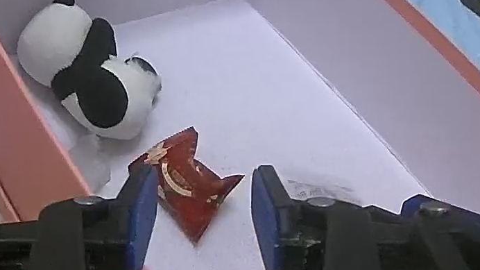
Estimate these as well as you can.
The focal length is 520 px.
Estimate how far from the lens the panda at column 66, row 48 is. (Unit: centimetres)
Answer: 33.2 centimetres
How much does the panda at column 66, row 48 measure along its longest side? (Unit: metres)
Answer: 0.103 metres
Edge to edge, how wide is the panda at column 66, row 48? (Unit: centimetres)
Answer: 5.3 centimetres
